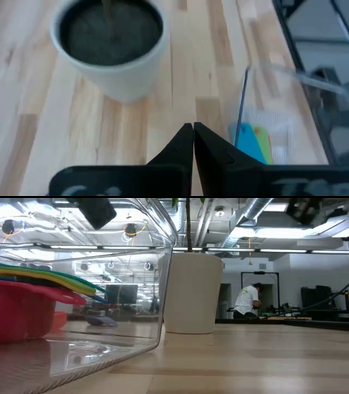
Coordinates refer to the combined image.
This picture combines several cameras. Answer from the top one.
pointing at the white pot at (110, 49): required horizontal and vertical move
(Unit: millimeters) Positive means right and up.
=> (-91, 40)
